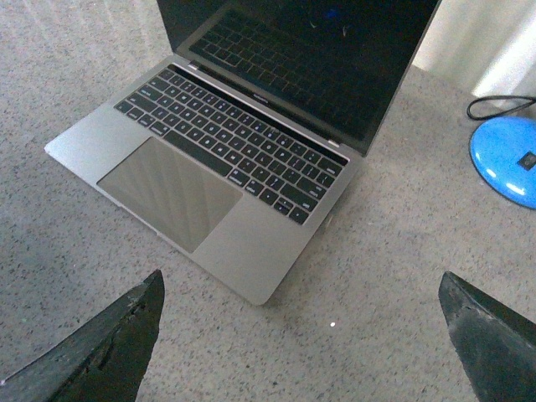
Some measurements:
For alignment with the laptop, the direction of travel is left.
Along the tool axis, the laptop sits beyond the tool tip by 29 cm.
